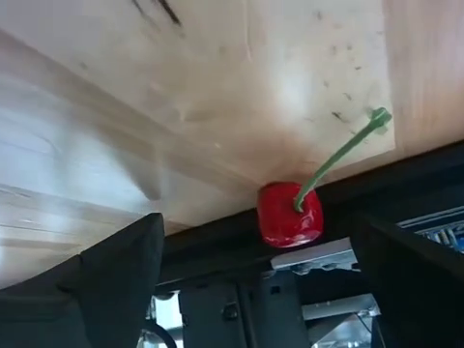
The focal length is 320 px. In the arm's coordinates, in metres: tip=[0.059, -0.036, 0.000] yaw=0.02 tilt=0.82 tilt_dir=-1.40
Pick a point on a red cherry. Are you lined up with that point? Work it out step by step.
Red cherry: pixel (289, 214)
Where the gripper would land if lowered vertically: (267, 225)
Error right in the picture ≈ 0.006 m
Error up in the picture ≈ 0.009 m
Picture right, in the arm's axes = (cos(yaw), sin(yaw)) = (cos(0.02), sin(0.02)) = (1.000, 0.020)
Picture up, in the arm's axes = (-sin(yaw), cos(yaw)) = (-0.020, 1.000)
Move = error right × picture right + error up × picture up = 0.006 × (1.000, 0.020) + 0.009 × (-0.020, 1.000) = (0.006, 0.009) m
New position = tip + move = (0.059, -0.036) + (0.006, 0.009) = (0.065, -0.027) m
Distance to move = √(0.006² + 0.009²) = 0.011 m
Lined up (within 0.02 m)? 0.011 < 0.02, so yes
